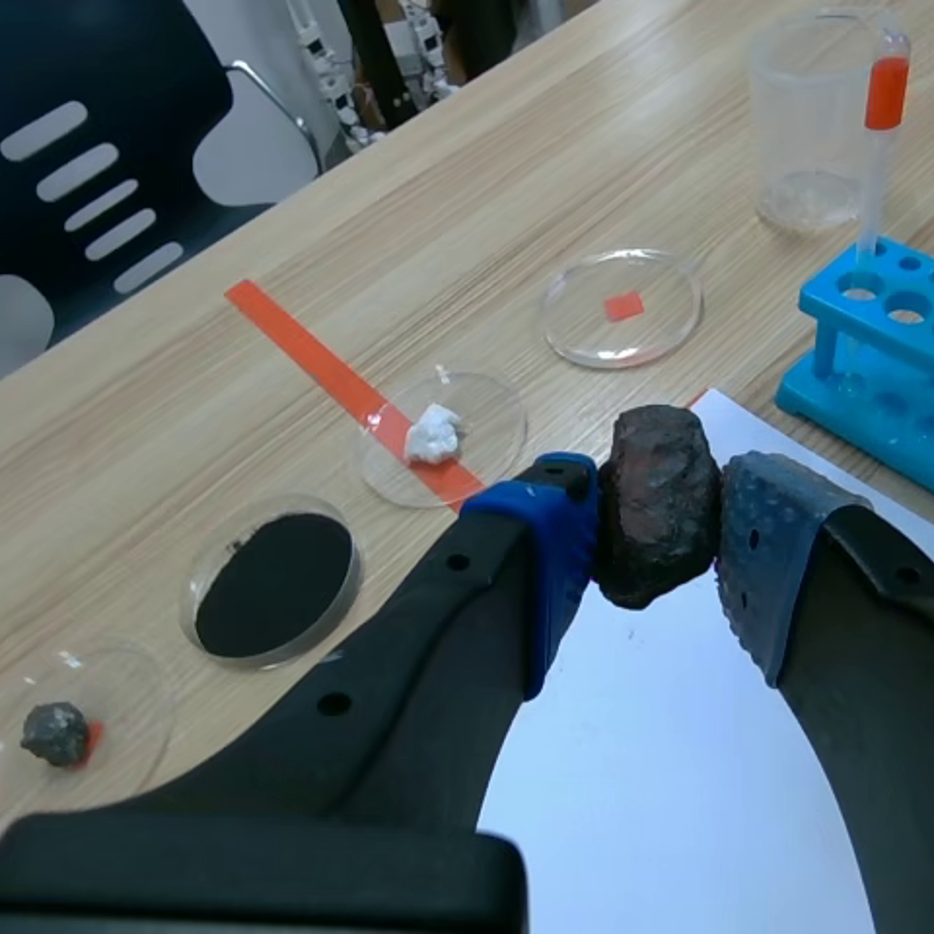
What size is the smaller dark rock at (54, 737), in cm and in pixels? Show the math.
True size ≈ 2.6 cm
Opposite edges: (54, 703), (54, 765)
Size in pixels = 765 − 703 = 62 px
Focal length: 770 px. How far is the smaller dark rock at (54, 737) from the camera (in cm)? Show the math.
Distance from the camera = focal length × true size / size in pixels = 770 × 2.6 / 62 = 32.3 cm
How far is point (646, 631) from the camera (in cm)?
31.7
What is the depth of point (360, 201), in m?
0.555
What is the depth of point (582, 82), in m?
0.594
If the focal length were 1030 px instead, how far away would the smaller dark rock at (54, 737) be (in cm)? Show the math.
Distance from the camera = focal length × true size / size in pixels = 1030 × 2.6 / 62 = 43.2 cm
